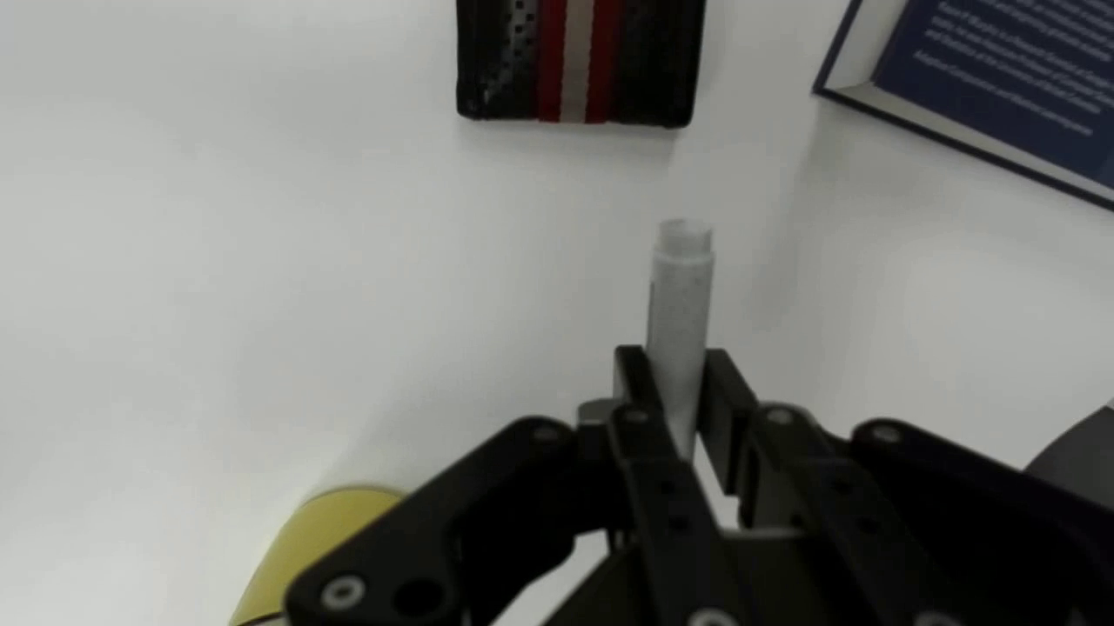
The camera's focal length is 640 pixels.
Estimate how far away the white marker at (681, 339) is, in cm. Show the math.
True size ≈ 1.5 cm
Opposite edges: (647, 337), (706, 342)
Size in the image = √((706 - 647)² + (342 - 337)²) = 59 px
Depth = focal length × true size / size in the image = 640 × 1.5 / 59 = 16.3 cm
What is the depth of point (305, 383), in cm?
28.6
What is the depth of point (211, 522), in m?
0.305
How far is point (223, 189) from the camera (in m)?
0.255
